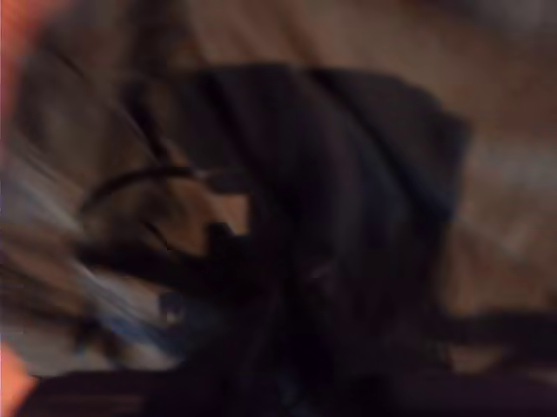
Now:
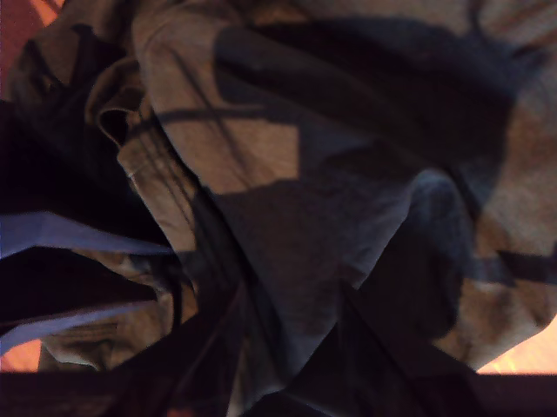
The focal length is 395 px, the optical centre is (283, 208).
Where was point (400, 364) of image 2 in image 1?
on the gripper
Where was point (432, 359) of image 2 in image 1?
on the gripper
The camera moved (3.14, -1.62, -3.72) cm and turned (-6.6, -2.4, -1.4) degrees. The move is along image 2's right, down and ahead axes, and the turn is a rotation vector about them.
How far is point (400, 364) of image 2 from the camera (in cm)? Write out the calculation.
Same point in image 1: it moves with the camera, so can't triangulate
Estimated depth ≈ 8.1 cm
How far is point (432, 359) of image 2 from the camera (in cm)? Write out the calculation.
Same point in image 1: it moves with the camera, so can't triangulate
Estimated depth ≈ 8.3 cm
